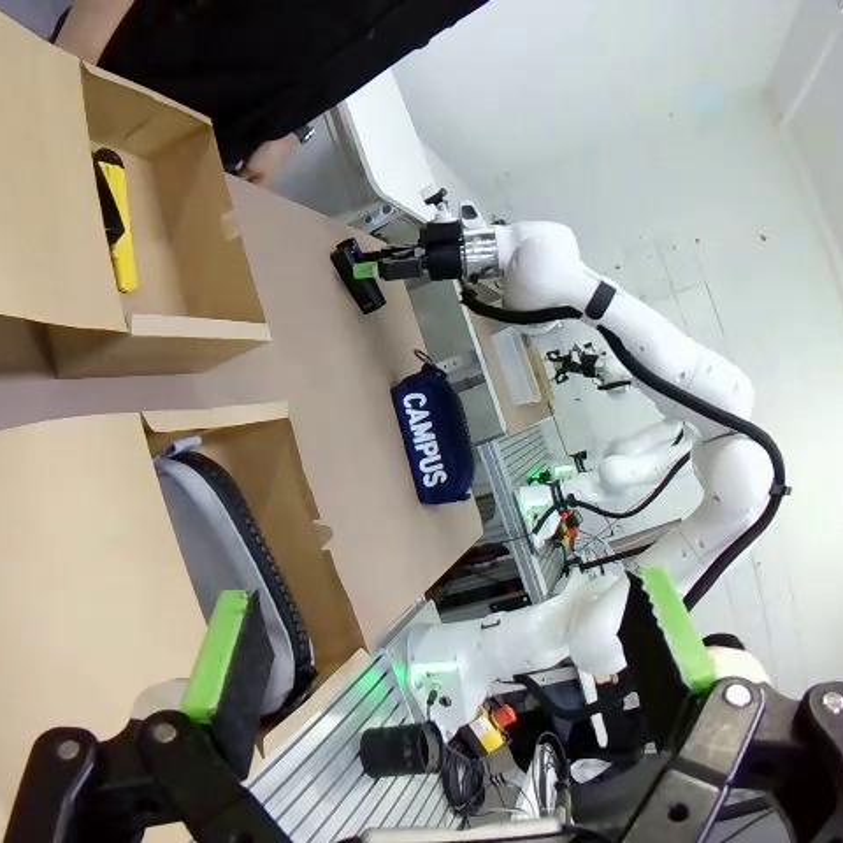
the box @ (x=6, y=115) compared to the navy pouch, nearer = The box.
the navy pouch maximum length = 21 centimeters.
